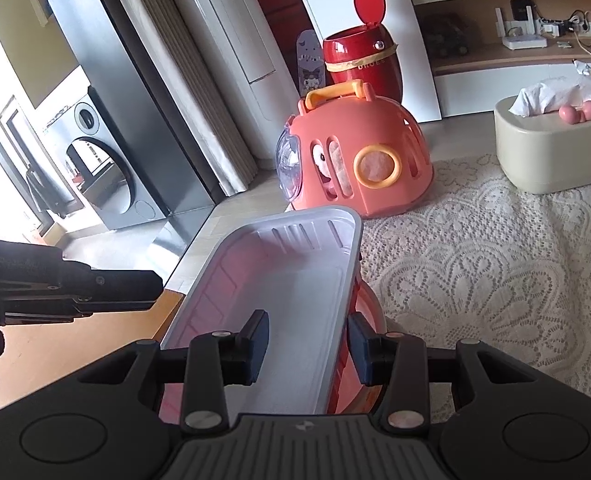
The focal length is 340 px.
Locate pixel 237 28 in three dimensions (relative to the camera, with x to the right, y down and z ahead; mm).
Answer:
(-257, -908, 1265)

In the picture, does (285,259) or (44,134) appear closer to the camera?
(285,259)

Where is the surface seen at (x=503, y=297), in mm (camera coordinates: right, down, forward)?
(211, 59, 300)

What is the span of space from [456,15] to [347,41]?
0.783 metres

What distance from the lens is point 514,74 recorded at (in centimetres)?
117.4

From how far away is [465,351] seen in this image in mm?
79

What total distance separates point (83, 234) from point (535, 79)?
291.9cm

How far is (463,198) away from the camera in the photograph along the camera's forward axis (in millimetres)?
429

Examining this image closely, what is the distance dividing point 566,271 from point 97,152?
1.923m

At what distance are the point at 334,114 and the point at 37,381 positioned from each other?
507 millimetres

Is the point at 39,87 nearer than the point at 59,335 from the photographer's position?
No

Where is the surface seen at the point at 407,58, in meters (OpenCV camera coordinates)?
(0.475, -0.775, 1.266)

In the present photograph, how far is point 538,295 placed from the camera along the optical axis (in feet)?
0.929

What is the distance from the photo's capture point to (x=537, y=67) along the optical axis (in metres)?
1.103

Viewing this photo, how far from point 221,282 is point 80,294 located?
0.090m

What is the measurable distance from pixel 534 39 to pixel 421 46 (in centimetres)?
64.7

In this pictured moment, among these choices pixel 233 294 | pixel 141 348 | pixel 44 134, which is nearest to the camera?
pixel 141 348

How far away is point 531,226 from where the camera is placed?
1.139 feet

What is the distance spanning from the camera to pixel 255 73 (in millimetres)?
1393

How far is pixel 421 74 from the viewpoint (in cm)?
130.0

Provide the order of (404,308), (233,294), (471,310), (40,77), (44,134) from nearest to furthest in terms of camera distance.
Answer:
(233,294)
(471,310)
(404,308)
(40,77)
(44,134)

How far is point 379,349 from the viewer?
3.72 inches

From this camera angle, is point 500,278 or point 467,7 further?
point 467,7
